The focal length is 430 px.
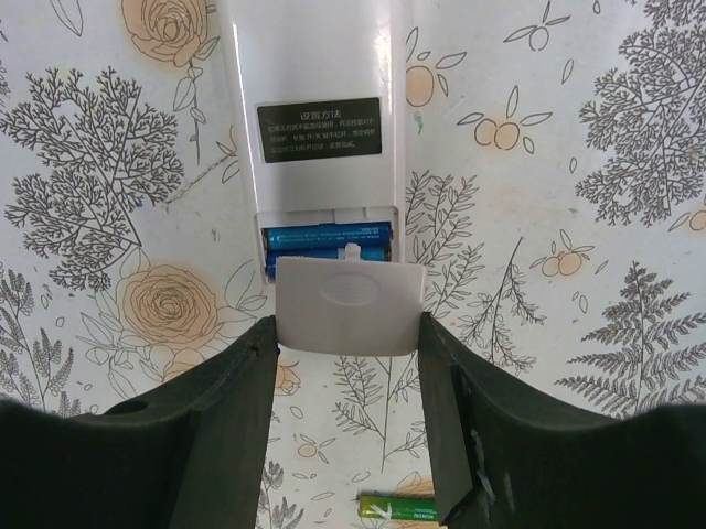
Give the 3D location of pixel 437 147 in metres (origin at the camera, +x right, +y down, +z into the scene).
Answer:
(0.030, -0.043, 0.154)

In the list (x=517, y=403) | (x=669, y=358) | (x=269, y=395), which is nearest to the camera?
(x=517, y=403)

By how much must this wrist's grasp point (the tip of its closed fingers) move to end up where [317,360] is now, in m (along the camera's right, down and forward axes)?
(-0.015, 0.021, 0.042)

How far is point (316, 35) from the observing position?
0.122 metres

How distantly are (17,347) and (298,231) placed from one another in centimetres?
13.6

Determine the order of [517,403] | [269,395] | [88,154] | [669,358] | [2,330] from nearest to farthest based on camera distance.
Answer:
[517,403] → [269,395] → [88,154] → [2,330] → [669,358]

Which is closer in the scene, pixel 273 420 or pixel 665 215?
pixel 665 215

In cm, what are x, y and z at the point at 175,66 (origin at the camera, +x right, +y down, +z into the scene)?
(-5.7, -6.6, 13.9)

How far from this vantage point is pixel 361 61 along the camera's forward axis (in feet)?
0.410

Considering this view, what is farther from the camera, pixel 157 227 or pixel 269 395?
pixel 157 227

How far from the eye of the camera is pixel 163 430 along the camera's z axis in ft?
0.180

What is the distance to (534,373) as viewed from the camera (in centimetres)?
19.9

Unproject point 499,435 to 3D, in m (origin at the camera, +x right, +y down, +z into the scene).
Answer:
(0.021, 0.025, 0.063)

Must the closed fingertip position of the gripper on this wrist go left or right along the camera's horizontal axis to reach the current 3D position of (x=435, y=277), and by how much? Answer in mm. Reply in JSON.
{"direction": "right", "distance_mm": 34}

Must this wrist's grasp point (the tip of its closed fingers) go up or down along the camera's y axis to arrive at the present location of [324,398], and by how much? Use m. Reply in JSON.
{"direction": "down", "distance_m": 0.041}

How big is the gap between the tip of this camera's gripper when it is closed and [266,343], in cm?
3.7

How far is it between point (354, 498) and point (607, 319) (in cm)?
15.6

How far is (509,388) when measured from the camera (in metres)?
0.085

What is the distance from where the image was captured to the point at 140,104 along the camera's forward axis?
14.3 centimetres

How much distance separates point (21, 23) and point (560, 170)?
18.5 cm

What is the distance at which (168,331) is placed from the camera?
0.595 ft

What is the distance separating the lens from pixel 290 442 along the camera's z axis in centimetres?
21.2

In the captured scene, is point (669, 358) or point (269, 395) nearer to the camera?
point (269, 395)

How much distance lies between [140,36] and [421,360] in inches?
5.28

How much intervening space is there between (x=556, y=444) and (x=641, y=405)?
20.9 cm

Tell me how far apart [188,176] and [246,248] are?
33 mm

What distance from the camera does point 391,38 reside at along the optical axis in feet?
0.413
